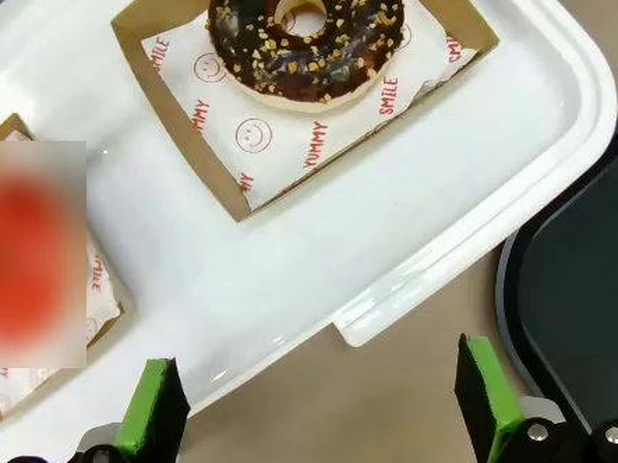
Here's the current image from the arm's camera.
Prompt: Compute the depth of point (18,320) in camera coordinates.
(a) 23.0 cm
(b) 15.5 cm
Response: a

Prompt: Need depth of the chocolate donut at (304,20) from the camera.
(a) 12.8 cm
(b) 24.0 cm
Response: b

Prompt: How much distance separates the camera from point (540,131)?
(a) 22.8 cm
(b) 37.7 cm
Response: a

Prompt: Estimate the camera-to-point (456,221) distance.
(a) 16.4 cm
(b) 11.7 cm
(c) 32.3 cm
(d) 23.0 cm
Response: d

